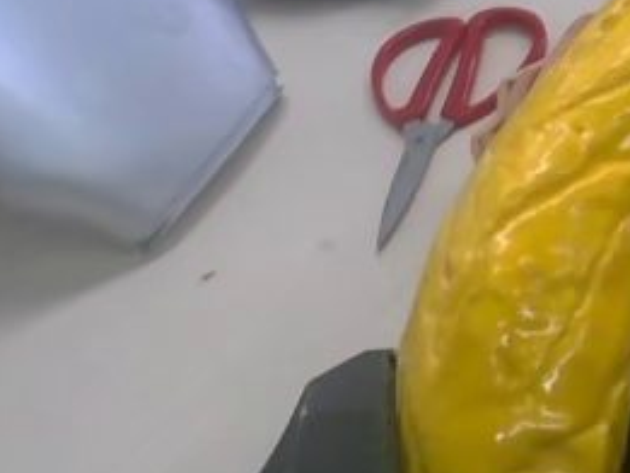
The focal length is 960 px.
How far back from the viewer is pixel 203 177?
45.3cm

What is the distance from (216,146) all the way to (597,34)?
380 mm

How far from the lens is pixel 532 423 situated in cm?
6.5

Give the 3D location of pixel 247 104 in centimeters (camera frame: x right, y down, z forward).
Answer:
(-3.1, -6.1, 45.8)

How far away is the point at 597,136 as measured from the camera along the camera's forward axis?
0.072m

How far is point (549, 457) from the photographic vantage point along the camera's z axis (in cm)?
6.5

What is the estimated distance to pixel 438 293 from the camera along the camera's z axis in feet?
0.237

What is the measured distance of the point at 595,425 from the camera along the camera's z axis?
0.066m

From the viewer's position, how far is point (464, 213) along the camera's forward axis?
0.243 feet

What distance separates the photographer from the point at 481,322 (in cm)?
6.8

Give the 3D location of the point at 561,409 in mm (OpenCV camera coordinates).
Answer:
(17, 12, 65)

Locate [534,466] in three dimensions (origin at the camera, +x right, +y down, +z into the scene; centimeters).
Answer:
(1.5, 1.6, 6.4)

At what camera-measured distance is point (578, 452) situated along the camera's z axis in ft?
0.213
